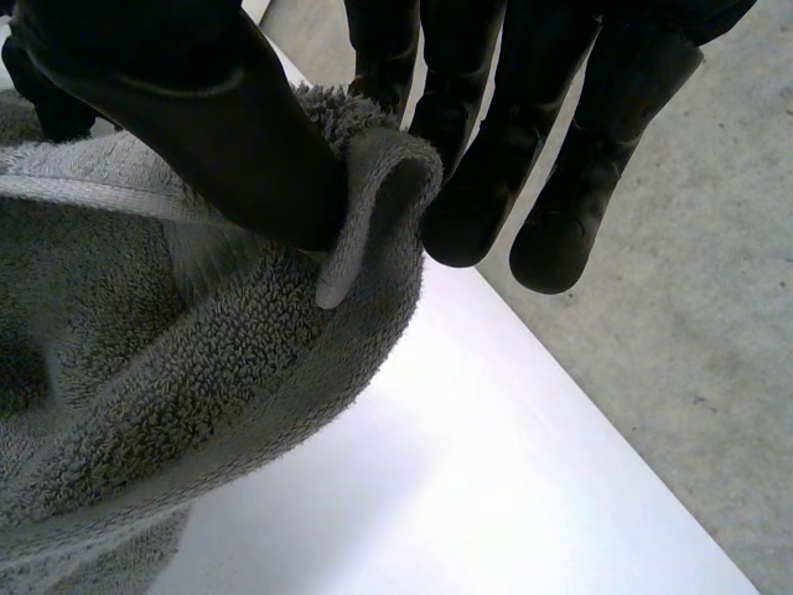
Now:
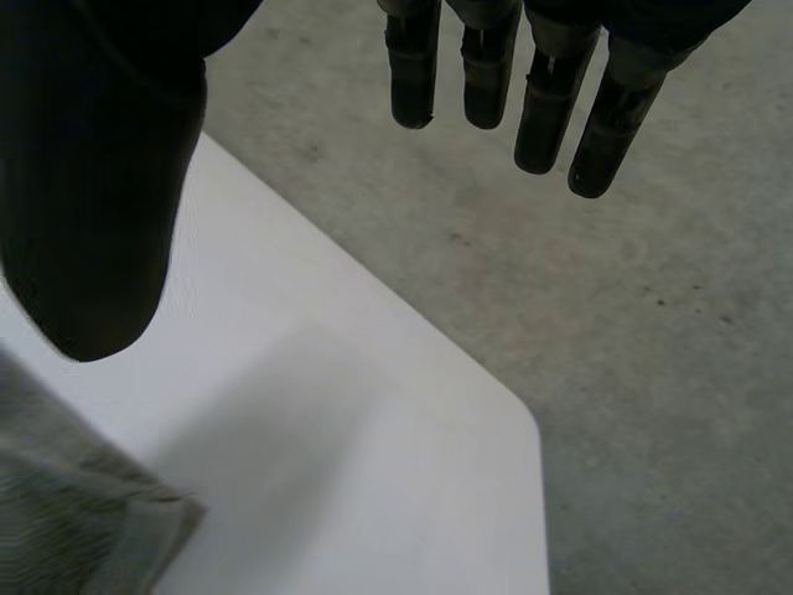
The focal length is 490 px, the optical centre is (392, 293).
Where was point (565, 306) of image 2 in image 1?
out of view
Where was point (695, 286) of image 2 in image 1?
out of view
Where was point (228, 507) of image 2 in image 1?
out of view
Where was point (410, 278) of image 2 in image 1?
[644, 428]
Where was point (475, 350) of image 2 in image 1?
[705, 518]
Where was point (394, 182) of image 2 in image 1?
[644, 338]
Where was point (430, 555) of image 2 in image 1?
out of view
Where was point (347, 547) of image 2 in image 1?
out of view
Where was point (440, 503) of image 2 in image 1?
out of view
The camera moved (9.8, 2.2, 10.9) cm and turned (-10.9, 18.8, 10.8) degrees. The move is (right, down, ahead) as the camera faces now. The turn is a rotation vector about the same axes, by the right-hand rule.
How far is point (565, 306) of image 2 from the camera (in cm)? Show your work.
Match in image 1: out of view, so can't triangulate
Depth ≈ 59.6 cm
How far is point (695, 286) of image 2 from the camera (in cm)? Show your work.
Match in image 1: out of view, so can't triangulate
Depth ≈ 55.2 cm
